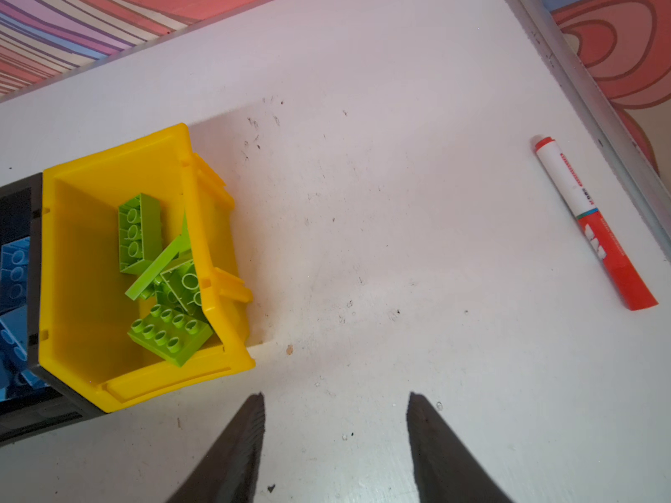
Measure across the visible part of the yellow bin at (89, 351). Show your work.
True size ≈ 18.2 cm
Opposite edges: (96, 153), (170, 390)
Size in the image = √((170 − 96)² + (390 − 153)²) = 248 px
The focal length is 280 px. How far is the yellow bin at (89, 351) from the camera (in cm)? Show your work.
Depth = focal length × true size / size in the image = 280 × 18.2 / 248 = 20.5 cm
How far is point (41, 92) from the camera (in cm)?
36.3
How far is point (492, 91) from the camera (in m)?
0.283
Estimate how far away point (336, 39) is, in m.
0.325
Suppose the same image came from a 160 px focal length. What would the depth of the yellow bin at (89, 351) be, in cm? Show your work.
Depth = focal length × true size / size in the image = 160 × 18.2 / 248 = 11.7 cm
